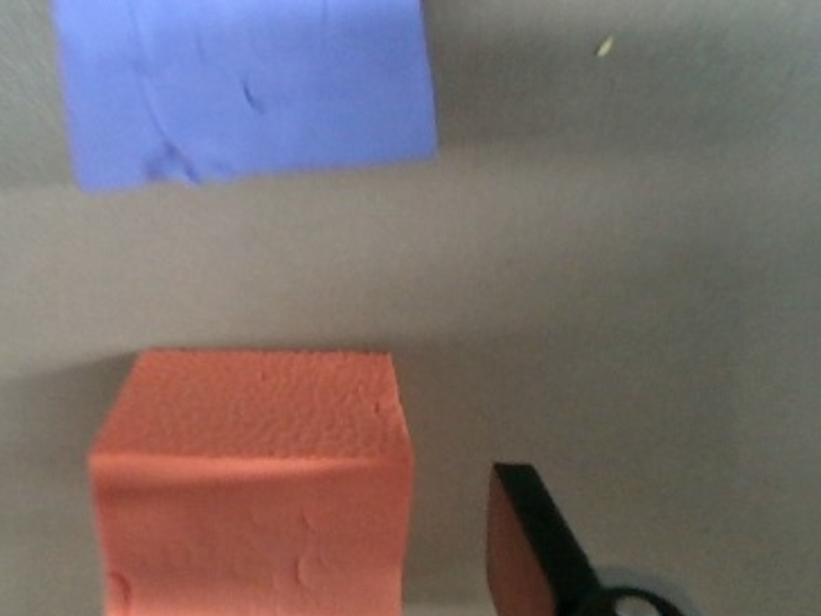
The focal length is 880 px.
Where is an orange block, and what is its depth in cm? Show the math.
Pixel: (251, 477)
Opposite edges: (100, 531), (407, 531)
Apparent size = 407 − 100 = 307 px
Real size ≈ 5.6 cm
Distance from the camera = focal length × real size ÷ apparent size = 880 × 5.6 ÷ 307 = 16.1 cm
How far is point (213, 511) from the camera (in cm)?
15.7
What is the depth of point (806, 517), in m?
0.216
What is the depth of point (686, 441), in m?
0.214
